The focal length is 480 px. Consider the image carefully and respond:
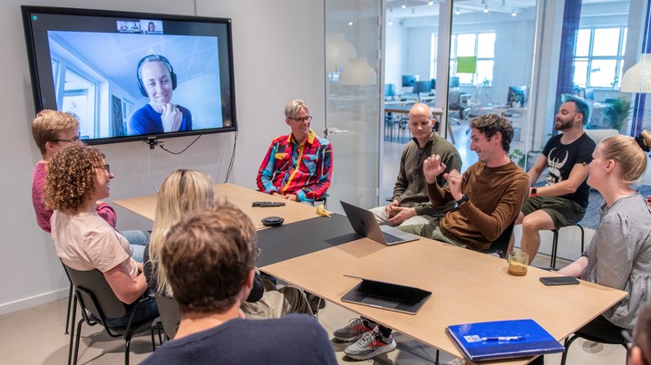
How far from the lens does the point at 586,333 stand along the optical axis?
2080 millimetres

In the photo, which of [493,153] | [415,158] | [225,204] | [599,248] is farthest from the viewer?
[415,158]

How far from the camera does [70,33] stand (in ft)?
11.2

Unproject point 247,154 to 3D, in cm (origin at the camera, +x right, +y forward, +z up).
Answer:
(-75, 463, 27)

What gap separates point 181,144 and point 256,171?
0.79 metres

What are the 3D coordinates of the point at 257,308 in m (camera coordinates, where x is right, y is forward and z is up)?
(-0.29, 2.07, -0.54)

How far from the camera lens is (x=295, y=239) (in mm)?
2572

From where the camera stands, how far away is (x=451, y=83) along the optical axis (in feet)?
16.1

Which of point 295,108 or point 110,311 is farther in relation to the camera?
point 295,108

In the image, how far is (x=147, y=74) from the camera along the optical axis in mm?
3855

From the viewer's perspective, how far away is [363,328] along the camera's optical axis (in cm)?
297

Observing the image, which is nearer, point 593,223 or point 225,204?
point 225,204

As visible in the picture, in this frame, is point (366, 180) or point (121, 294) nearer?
point (121, 294)

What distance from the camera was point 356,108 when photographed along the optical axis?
532 centimetres

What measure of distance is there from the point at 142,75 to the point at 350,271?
2606mm

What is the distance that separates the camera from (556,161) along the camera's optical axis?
3.79m

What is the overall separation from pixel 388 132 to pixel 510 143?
9.09 meters

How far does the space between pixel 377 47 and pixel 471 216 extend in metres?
3.16

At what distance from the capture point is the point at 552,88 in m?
4.17

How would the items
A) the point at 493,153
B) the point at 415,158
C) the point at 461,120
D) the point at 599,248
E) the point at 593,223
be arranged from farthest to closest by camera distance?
1. the point at 461,120
2. the point at 593,223
3. the point at 415,158
4. the point at 493,153
5. the point at 599,248

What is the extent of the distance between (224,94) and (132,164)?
994mm

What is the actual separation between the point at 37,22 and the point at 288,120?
184 centimetres

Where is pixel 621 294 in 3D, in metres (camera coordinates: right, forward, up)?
(1.15, 1.89, -0.44)
